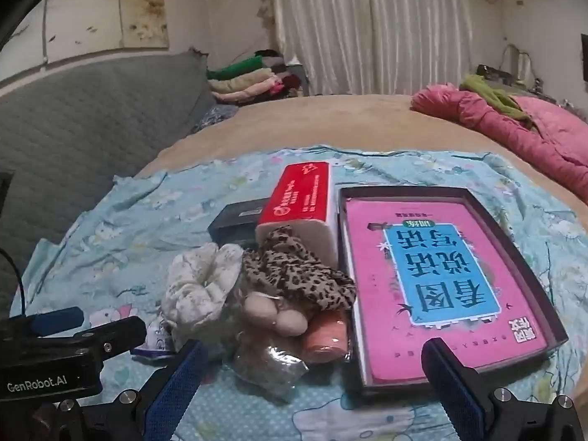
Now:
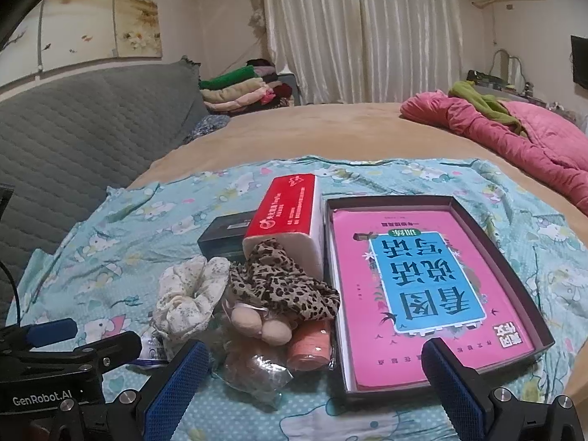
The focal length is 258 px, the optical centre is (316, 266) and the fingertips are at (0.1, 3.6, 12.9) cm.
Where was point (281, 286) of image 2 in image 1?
[298, 274]
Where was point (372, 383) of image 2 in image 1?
[388, 376]
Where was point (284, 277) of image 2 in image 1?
[300, 264]
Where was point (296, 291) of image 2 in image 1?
[312, 279]
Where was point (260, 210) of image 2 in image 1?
[273, 197]
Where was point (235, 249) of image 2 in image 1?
[248, 237]
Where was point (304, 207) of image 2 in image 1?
[320, 194]
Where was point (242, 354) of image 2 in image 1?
[254, 345]
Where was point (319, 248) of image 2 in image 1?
[335, 237]
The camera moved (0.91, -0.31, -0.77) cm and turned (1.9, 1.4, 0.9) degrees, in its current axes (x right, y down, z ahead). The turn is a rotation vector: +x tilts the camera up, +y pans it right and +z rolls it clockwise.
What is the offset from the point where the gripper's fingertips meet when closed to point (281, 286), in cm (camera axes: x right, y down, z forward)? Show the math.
In image 1: (298, 274)
Lens distortion: small
Without the rotation = (298, 274) rotated by (-1.9, -1.4, -0.9) degrees = (292, 283)
Parallax in x = 292 - 281 = 11 px
Pixels from centre = 292 - 316 = -24 px
Depth = (focal length × move right - pixels from centre × move ahead) / parallax = (258 × 0.91 - (-24) × (-0.77)) / 11 = (234.78 - 18.48) / 11 = 216.3 / 11 = 19.7 cm
Right of the camera = (x - centre x) × depth / focal length = (281 - 316) × 19.7 / 258 = -2.7 cm
Down from the camera = (y - centre y) × depth / focal length = (286 - 266) × 19.7 / 258 = 1.5 cm
Offset = (right, down, depth) - fingertips = (-2.7, 1.5, 19.7) - (0.1, 3.6, 12.9) = (-2.8, -2.1, 6.8) cm
Between the fingers? no
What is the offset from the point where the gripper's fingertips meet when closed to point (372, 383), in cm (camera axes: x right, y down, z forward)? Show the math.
In image 1: (388, 376)
Lens distortion: too large to triangulate
Depth ≈ 19.9 cm
Right of the camera ≈ 4.7 cm
Down from the camera ≈ 9.9 cm
Offset = (right, down, depth) - fingertips = (4.7, 9.9, 19.9) - (0.1, 3.6, 12.9) = (4.6, 6.3, 7.0) cm
Between the fingers? no
